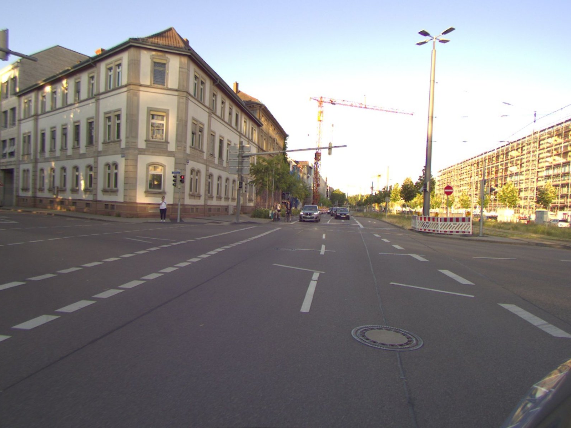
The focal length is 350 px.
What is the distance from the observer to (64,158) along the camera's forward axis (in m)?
31.3

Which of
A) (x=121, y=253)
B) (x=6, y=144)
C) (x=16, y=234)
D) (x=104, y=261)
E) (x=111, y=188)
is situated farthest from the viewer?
(x=6, y=144)

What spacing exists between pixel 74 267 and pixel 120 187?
65.8ft

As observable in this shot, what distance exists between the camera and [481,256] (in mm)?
11324

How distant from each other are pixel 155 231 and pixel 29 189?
2933 cm

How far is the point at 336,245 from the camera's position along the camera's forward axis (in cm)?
1343

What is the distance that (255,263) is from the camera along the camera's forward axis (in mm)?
8601

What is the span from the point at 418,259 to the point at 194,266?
6.24m

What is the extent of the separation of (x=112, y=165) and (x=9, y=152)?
23915mm

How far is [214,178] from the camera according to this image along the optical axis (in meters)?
33.4

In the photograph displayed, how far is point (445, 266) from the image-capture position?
30.0 ft

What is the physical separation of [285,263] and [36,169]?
123 feet

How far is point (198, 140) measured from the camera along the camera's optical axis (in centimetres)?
2936

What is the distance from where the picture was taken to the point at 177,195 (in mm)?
26014

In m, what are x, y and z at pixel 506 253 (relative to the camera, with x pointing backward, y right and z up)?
(-12.47, 7.40, -1.28)

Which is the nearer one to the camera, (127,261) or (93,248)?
(127,261)

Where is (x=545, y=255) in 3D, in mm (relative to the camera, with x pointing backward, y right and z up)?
(-12468, 8600, -1335)

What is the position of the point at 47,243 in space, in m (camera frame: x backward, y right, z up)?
(-10.34, -7.26, -0.86)

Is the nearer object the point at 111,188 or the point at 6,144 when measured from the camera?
the point at 111,188

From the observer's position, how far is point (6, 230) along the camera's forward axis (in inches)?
508

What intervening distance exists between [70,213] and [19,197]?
15.2 m

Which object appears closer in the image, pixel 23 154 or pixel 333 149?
pixel 333 149

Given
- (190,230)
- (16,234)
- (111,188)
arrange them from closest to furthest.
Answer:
(16,234) < (190,230) < (111,188)
